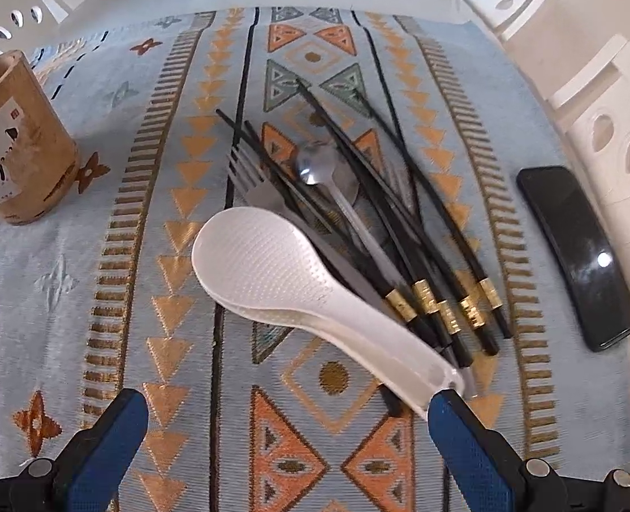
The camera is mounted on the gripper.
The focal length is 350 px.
I need the actual distance from the surface at [254, 193] to the surface at [392, 119], not the on-screen one.
Answer:
About 5.6 in
Please tell me the depth of the surface at [287, 213] as seen from the camera.
Answer:
About 9.3 in
Which is the closer of the two, the surface at [521, 64] or the surface at [392, 119]?
Answer:
The surface at [392, 119]
8 in: is the surface at [448, 68] farther than that from the camera? Reply YES or NO.
Answer:
YES
Estimate the real-world distance between the surface at [448, 68] and the surface at [478, 290].
Answer:
About 10.6 in
From the camera, how far is the surface at [31, 333]?
Answer:
About 7.3 in
